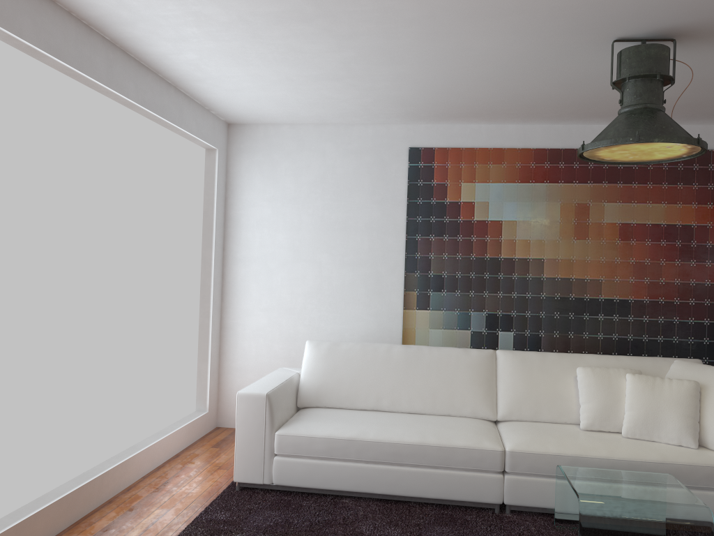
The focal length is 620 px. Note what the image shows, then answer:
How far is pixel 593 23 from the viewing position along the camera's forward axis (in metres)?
2.86

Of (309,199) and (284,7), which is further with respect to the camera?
(309,199)

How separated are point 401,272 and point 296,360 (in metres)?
1.11

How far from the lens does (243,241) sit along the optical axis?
509 centimetres

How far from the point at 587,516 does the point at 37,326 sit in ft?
17.4

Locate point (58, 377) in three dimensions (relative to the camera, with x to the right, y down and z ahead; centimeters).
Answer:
(-287, 105, 595)

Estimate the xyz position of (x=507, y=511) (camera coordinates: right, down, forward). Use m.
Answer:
(0.83, 1.34, 3.40)

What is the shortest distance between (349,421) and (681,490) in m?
1.78

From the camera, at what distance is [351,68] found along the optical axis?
3.62m

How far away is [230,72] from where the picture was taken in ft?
12.4

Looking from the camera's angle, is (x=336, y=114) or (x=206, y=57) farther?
(x=336, y=114)

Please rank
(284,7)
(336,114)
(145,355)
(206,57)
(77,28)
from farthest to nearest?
(145,355) > (336,114) > (206,57) > (77,28) > (284,7)

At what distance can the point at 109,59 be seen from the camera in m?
3.30

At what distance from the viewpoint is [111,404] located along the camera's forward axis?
6.04m

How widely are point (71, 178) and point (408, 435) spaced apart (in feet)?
14.9

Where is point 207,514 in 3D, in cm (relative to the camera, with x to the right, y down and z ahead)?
(-79, 129, 325)

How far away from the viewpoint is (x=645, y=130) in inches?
110

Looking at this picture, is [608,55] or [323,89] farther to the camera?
[323,89]

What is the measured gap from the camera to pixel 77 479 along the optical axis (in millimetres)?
3281

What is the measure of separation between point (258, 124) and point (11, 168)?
269cm

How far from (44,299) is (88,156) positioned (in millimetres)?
1478

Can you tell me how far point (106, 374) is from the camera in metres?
6.10

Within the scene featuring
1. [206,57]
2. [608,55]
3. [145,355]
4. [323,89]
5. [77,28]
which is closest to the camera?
[77,28]
